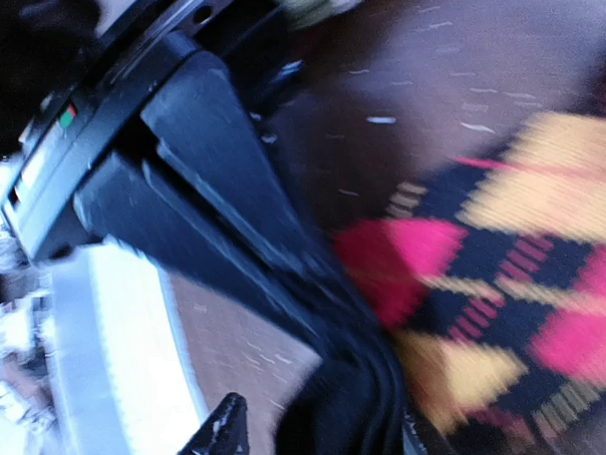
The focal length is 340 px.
**Distance to the point at (128, 268) exceeds distance to the point at (358, 302) by how much (inches)? Tell me briefly.**
My estimate is 6 inches.

**Camera distance of the point at (233, 192) (inches)? Tell me briefly.**
Approximately 3 inches.

**what's the real distance the point at (128, 268) to the point at (465, 72)
(Unit: inches) Tell me briefly.**
It comes to 10 inches.

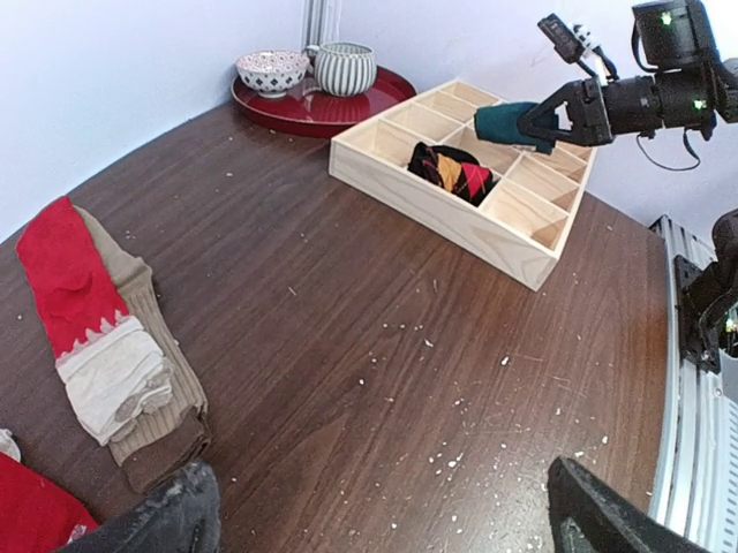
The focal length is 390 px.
**Distance to the point at (186, 119) exceeds distance to the point at (261, 384) by how much (inches)? Tell me briefly.**
My estimate is 9 inches.

**Camera distance of the point at (635, 401) (inches)? Tell me briefly.**
Approximately 12 inches.

**what's the real distance the point at (389, 114) to the point at (186, 119)
(Unit: inches) Tell me briefly.**
It comes to 12 inches.

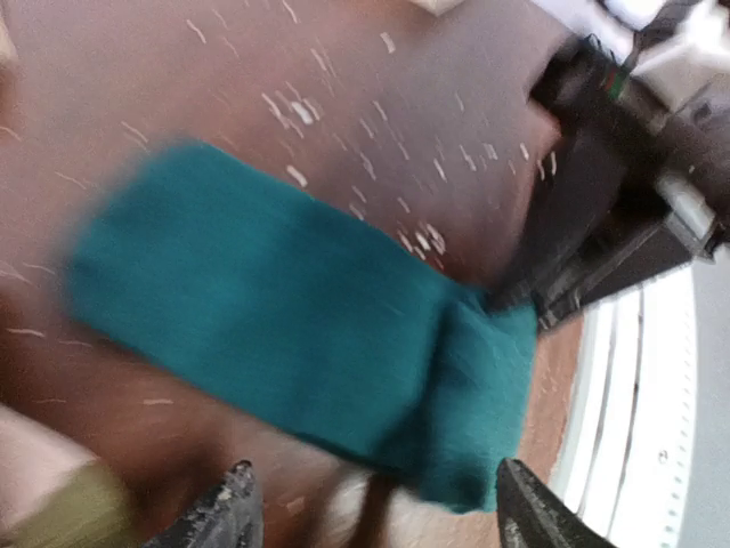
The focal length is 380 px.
**Camera distance of the point at (396, 195) (inches)? Tell me briefly.**
Approximately 7 inches.

**what's the real distance the point at (396, 195) to the point at (494, 445)
(Unit: inches) Tell me briefly.**
It comes to 5 inches.

